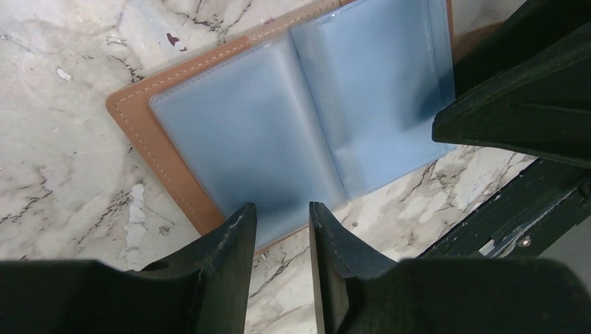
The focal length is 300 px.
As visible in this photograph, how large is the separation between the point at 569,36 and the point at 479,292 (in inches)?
4.56

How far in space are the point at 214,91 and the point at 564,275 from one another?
0.116 metres

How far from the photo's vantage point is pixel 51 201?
0.119 meters

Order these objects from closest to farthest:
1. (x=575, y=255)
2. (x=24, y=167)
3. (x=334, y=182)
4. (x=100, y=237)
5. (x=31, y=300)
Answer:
(x=31, y=300), (x=24, y=167), (x=100, y=237), (x=334, y=182), (x=575, y=255)

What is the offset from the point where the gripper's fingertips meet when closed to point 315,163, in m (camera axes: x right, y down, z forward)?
(0.016, -0.023, 0.003)

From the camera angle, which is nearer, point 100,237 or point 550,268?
point 550,268

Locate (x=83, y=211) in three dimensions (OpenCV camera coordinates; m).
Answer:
(-0.090, 0.017, 0.126)

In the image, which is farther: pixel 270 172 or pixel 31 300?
pixel 270 172

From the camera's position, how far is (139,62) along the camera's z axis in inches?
4.41

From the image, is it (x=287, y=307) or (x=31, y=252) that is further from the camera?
(x=287, y=307)

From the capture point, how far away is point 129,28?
10.7 cm

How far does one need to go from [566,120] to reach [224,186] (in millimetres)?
145

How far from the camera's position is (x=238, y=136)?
0.428 feet

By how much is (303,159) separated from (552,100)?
0.341 feet

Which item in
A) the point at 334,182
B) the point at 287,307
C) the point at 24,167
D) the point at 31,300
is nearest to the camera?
the point at 31,300

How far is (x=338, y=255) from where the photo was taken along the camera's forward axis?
80mm

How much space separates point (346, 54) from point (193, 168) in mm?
84

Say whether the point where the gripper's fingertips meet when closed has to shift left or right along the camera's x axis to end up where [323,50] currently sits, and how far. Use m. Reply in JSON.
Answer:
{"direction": "right", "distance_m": 0.018}

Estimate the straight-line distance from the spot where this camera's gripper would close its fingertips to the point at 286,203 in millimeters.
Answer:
6

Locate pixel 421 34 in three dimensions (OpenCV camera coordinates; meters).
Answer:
(0.057, -0.063, 0.139)

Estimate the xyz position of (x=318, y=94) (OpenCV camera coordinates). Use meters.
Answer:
(0.009, -0.035, 0.139)

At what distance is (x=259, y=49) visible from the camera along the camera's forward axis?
0.407ft

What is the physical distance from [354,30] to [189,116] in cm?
7.9

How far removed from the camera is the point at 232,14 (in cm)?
11.8

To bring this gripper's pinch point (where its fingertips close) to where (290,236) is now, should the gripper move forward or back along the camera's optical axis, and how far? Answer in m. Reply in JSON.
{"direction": "forward", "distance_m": 0.025}

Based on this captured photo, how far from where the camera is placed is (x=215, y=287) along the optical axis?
68mm

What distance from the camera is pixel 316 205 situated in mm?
135
